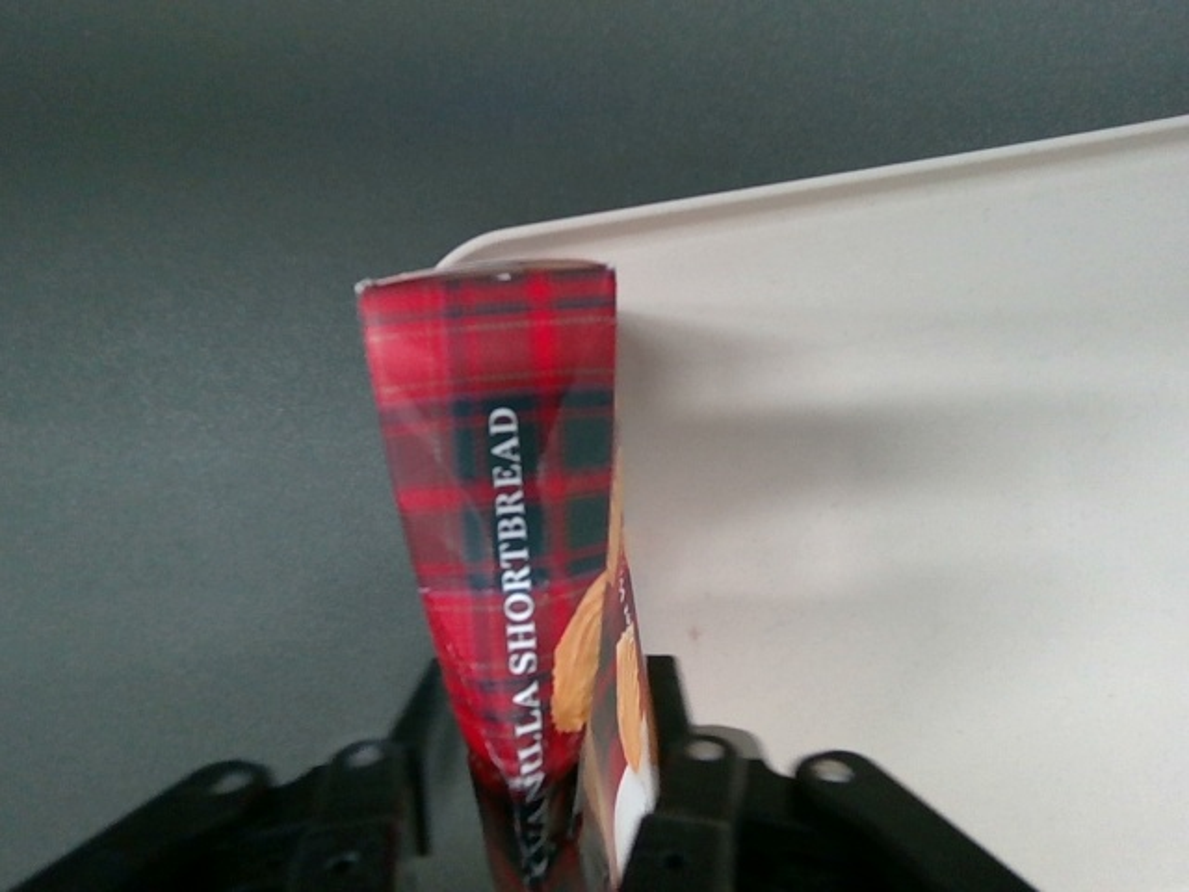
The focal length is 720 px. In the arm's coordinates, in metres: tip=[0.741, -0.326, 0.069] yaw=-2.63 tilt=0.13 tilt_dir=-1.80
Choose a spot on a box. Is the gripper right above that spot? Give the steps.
Box: at (502, 500)
Where the gripper would land: (546, 686)
Error right in the image ~ -0.007 m
Error up in the image ~ 0.050 m
Image right, in the arm's axes = (cos(yaw), sin(yaw)) = (cos(-2.63), sin(-2.63)) = (-0.872, -0.490)
Image up, in the arm's axes = (-sin(yaw), cos(yaw)) = (0.490, -0.872)
Move = error right * image right + error up * image up = -0.007 * (-0.872, -0.490) + 0.050 * (0.490, -0.872) = (0.031, -0.040) m
Target = tip + move = (0.741, -0.326) + (0.031, -0.040) = (0.772, -0.366) m
Distance to move = sqrt(0.031**2 + (-0.040)**2) = 0.051 m
Lined up (within 0.02 m)? 0.051 >= 0.02, so no
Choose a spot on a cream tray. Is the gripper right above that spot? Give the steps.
Cream tray: at (931, 465)
Where the gripper would land: (546, 686)
Error right in the image ~ 0.124 m
Error up in the image ~ 0.043 m
Image right, in the arm's axes = (cos(yaw), sin(yaw)) = (cos(-2.63), sin(-2.63)) = (-0.872, -0.490)
Image up, in the arm's axes = (-sin(yaw), cos(yaw)) = (0.490, -0.872)
Move = error right * image right + error up * image up = 0.124 * (-0.872, -0.490) + 0.043 * (0.490, -0.872) = (-0.087, -0.098) m
Target = tip + move = (0.741, -0.326) + (-0.087, -0.098) = (0.654, -0.424) m
Distance to move = sqrt((-0.087)**2 + (-0.098)**2) = 0.131 m
Lined up (within 0.02 m)? 0.131 >= 0.02, so no
